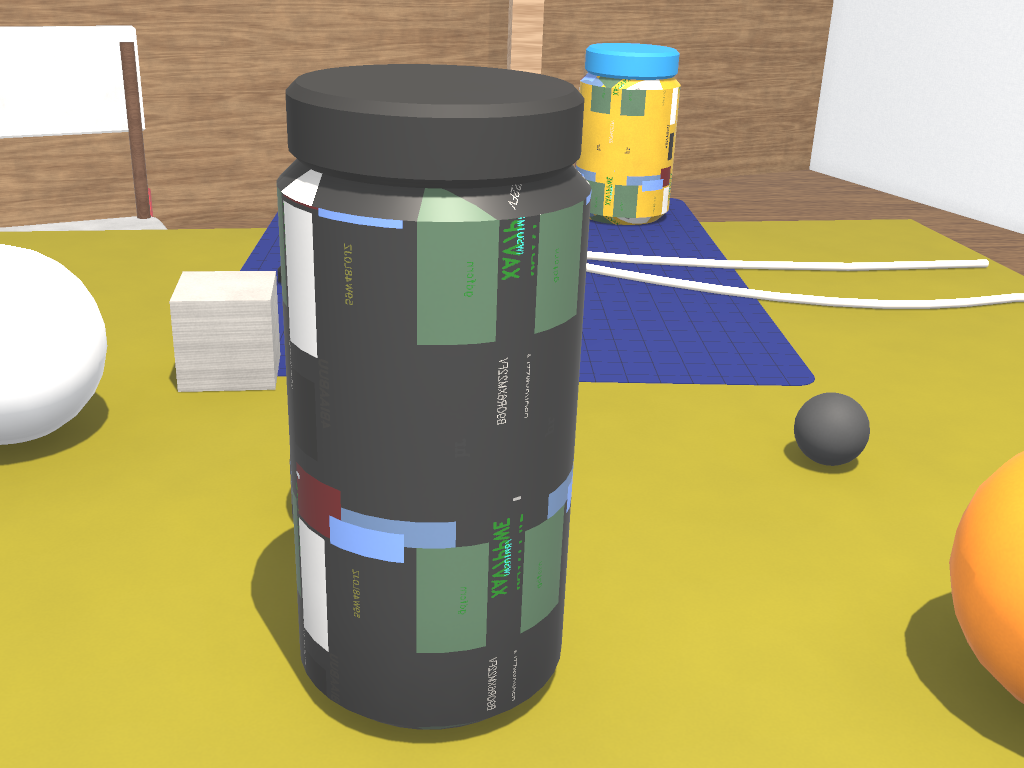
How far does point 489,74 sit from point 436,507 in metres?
0.09

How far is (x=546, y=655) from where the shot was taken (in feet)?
0.83

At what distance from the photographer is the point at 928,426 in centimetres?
41.1

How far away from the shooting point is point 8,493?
0.34 metres

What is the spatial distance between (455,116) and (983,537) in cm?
15.4

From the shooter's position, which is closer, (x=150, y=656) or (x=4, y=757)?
(x=4, y=757)

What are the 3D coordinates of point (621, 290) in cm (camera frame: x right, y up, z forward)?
(5.5, 4.7, 54.7)

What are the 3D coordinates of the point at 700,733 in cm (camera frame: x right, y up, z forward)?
(4.3, -8.1, 25.1)

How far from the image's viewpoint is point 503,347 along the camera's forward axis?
0.686ft

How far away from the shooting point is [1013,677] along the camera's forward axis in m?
0.24

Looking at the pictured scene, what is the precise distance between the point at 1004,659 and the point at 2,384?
0.954 ft

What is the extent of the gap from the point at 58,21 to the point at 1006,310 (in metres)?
3.65

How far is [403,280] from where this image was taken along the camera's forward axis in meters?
0.20

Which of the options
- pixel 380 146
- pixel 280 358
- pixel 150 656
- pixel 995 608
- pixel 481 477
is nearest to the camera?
pixel 380 146

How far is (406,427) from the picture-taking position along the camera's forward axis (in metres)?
0.21

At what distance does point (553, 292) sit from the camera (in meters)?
0.21

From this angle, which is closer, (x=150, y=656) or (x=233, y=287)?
(x=150, y=656)

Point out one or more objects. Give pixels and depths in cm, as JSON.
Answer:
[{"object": "block", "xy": [226, 330], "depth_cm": 40.8}]
